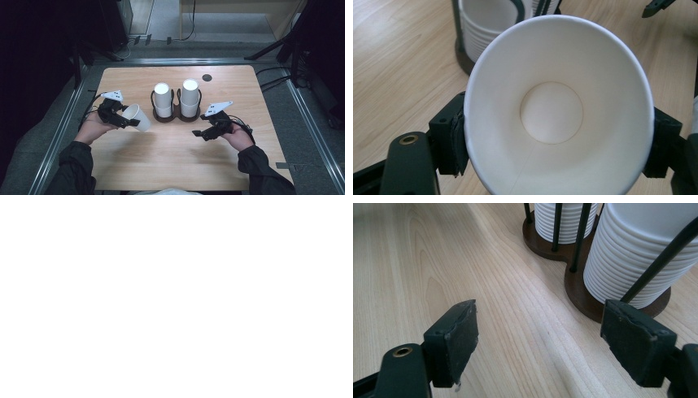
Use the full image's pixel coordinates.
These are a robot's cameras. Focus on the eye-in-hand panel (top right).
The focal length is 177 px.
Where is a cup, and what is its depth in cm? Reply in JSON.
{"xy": [556, 109], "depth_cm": 12.3}
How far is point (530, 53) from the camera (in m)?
0.09
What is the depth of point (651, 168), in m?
0.07
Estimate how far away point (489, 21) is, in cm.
16.2
